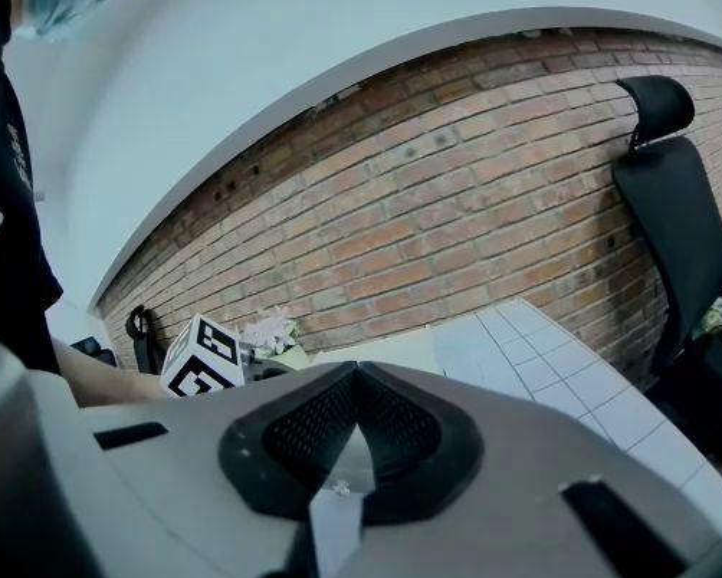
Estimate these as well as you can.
- Is it pixel column 161, row 212 or pixel column 229, row 84 that's closer to the camera? Tell me briefly.
- The closer one is pixel column 229, row 84.
- From where this photo was taken, how far away is pixel column 378, row 296? Tell me briefly.
- Maybe 23.9 inches.
- What's the depth to pixel column 197, row 363? Tell me briefly.
- About 6.8 inches from the camera.
- how far pixel column 174, row 308 from pixel column 161, row 212
Tell me briefly.
- Straight line: 19.3 inches.
- Q: distance between pixel column 197, row 363 and pixel column 466, row 117? Tell me briefly.
- roughly 27.8 inches
- Could you figure out which of pixel column 174, row 308 and pixel column 466, row 117 is farther away? Tell me briefly.
- It's pixel column 174, row 308.
- Depth of pixel column 383, row 85 from the viewer? Tell me briefly.
- About 17.3 inches from the camera.
- Next, the distance between pixel column 378, row 296 and pixel column 383, row 85. Tell me briefly.
- 23.4 inches
